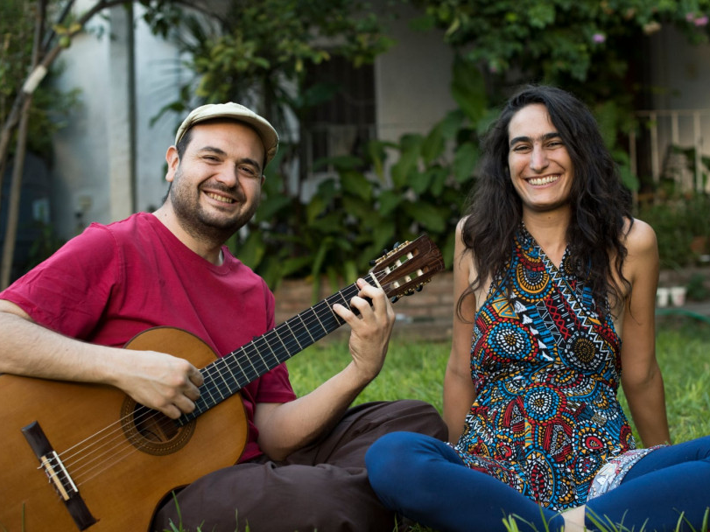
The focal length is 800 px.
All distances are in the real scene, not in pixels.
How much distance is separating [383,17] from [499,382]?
21.1 ft

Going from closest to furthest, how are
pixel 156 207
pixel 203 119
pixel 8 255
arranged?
1. pixel 203 119
2. pixel 8 255
3. pixel 156 207

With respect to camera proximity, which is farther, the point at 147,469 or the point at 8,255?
the point at 8,255

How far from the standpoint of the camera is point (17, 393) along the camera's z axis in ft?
7.11

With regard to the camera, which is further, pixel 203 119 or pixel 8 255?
pixel 8 255

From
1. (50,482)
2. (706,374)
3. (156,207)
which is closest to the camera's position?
(50,482)

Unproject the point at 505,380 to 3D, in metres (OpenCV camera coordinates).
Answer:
(0.46, 0.35, 2.43)

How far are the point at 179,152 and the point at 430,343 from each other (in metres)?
3.74

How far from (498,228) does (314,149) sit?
5820 mm

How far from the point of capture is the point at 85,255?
2.31 metres

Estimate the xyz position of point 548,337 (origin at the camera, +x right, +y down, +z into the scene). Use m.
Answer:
(0.57, 0.21, 2.38)

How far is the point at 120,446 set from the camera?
7.22ft

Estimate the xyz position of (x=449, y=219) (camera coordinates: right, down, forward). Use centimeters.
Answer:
(84, -41, 711)

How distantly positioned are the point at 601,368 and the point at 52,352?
1564mm

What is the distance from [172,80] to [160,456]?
6.77 metres

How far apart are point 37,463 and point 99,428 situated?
0.58 ft

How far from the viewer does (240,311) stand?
257 cm

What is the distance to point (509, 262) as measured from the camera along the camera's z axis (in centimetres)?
256

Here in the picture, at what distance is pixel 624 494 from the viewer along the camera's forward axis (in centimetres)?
201

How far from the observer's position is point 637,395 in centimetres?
255

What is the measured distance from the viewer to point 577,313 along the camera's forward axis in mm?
2409

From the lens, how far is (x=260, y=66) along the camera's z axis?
6.82 metres
